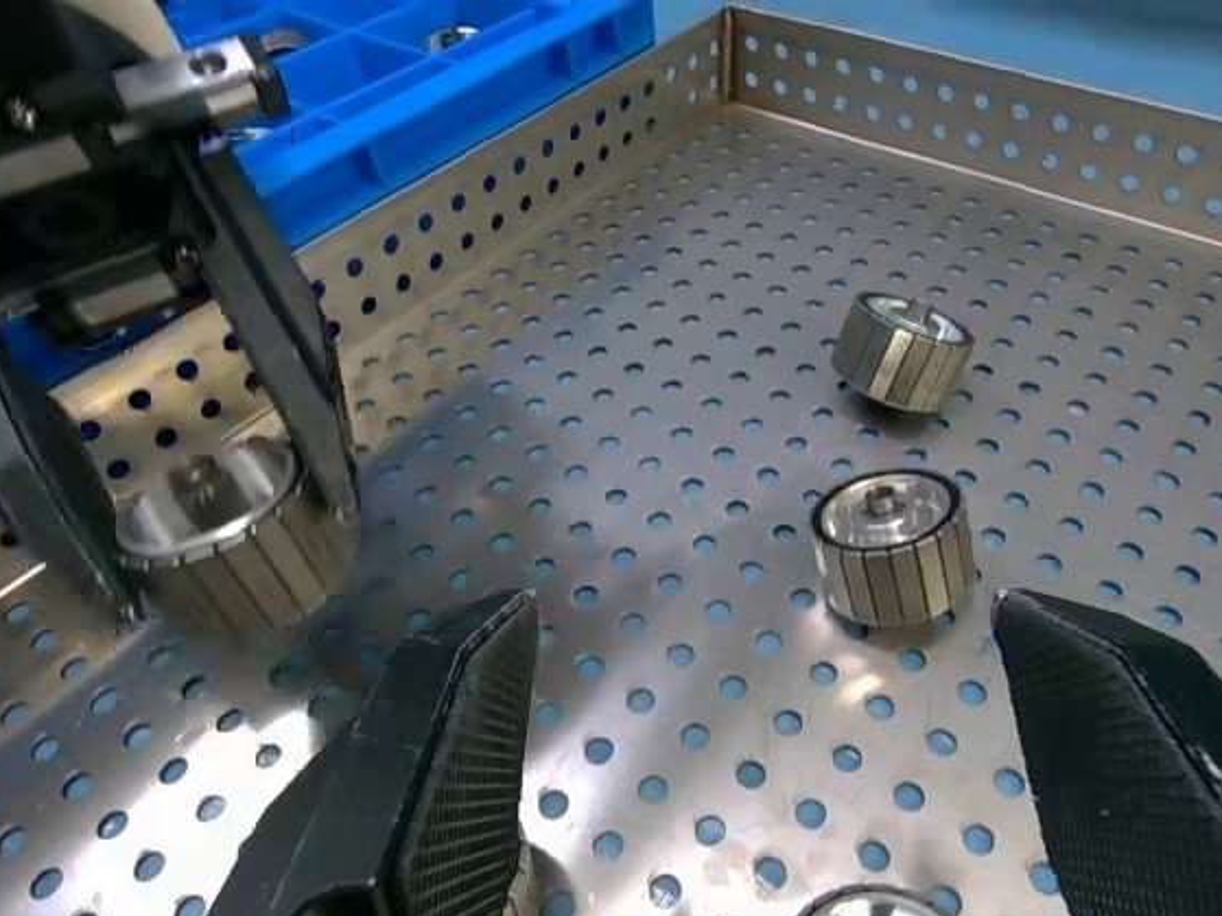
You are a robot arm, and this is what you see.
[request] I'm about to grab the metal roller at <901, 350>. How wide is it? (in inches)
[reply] 1.4
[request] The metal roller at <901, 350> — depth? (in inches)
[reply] 9.3
